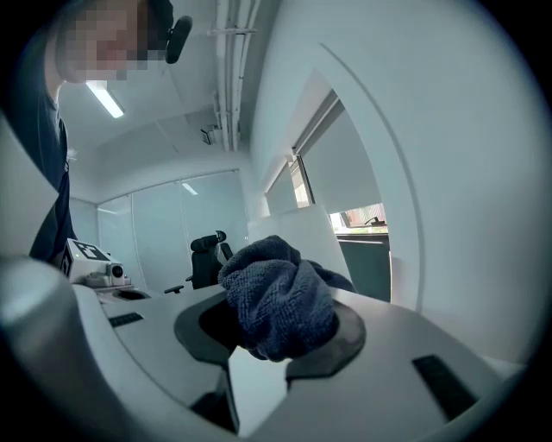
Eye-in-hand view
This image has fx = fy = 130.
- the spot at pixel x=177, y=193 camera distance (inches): 82.8
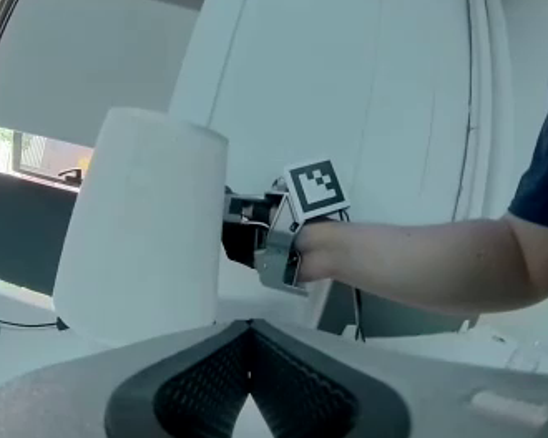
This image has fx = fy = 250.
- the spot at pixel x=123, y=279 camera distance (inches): 6.7
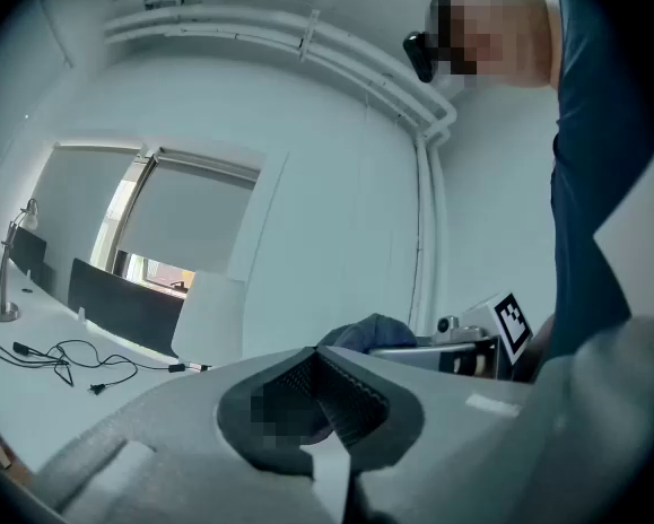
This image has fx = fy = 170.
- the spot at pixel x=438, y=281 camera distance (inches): 43.1
